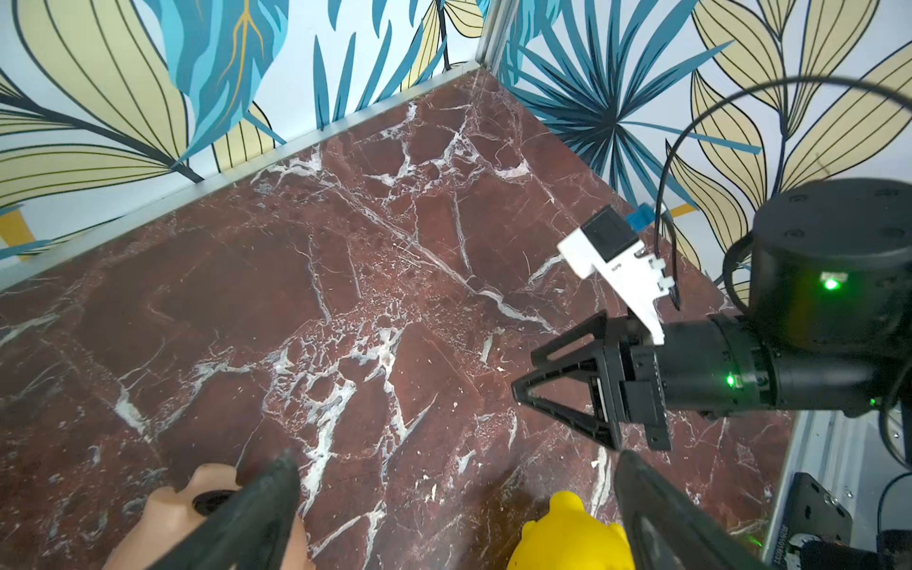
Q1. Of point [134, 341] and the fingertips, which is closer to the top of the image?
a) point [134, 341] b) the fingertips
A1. a)

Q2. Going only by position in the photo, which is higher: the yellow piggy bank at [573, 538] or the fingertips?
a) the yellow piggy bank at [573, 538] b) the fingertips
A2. b)

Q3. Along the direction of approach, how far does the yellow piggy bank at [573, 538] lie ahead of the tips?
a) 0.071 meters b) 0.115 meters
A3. a)

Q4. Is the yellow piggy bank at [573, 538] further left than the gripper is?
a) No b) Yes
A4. a)

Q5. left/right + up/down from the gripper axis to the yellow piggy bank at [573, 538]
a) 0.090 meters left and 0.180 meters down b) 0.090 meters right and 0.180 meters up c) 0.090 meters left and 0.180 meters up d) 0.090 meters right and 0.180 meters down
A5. d)

